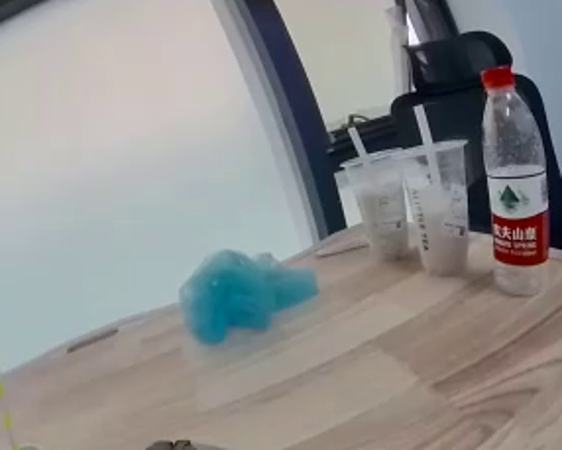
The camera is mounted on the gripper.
### Depth to the spot at pixel (56, 162), please. [millimetres]
718 millimeters

### closer one? the spot at pixel (122, 281) / the spot at pixel (250, 75)
the spot at pixel (122, 281)

### What's the camera depth reading for the spot at pixel (327, 144)? [millimetres]
960 millimeters

### I'd like the distance from the camera to the spot at pixel (177, 354). [millimetres]
349 millimeters

### Which lies at a shorter distance from the camera: the spot at pixel (393, 413) or the spot at pixel (266, 107)?
the spot at pixel (393, 413)

### Can you estimate how far the spot at pixel (56, 162) is from the spot at pixel (393, 413)? [millimetres]
962 millimeters

### In the actual world, the spot at pixel (327, 144) is how far from the spot at pixel (266, 107)? [millimetres]
223 millimeters

### How far does the spot at pixel (122, 281) sit from the spot at pixel (177, 354)? [millimetres]
582 millimeters

